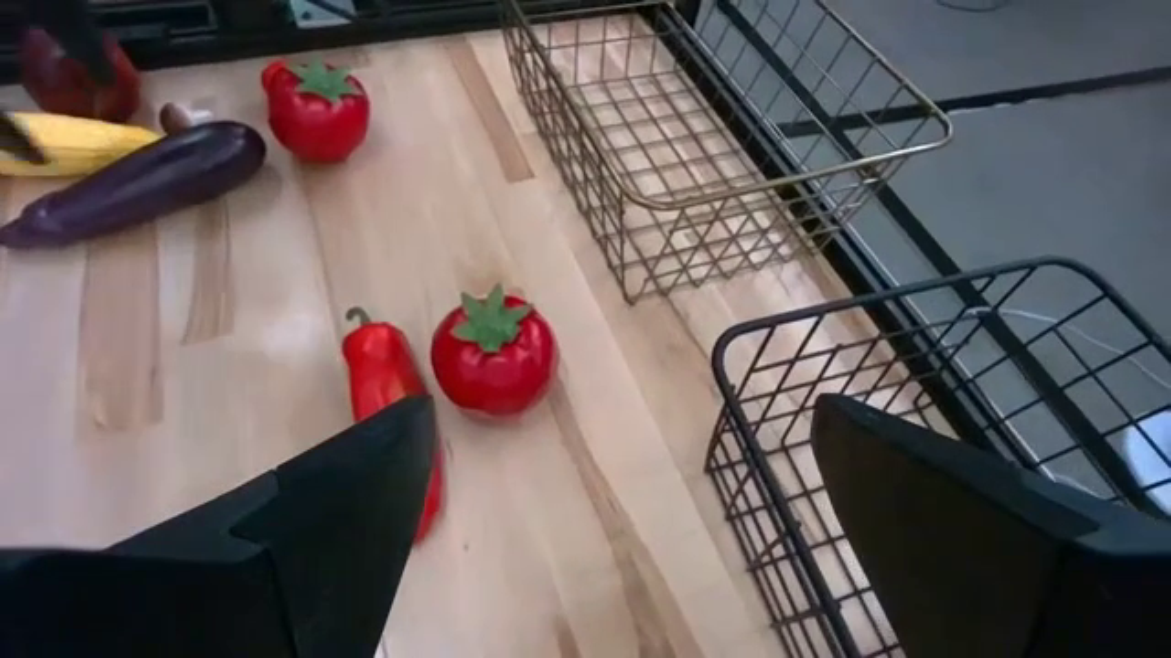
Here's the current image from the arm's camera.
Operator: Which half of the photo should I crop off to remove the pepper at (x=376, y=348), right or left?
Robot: left
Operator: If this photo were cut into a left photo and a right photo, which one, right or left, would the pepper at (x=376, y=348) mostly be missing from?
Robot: right
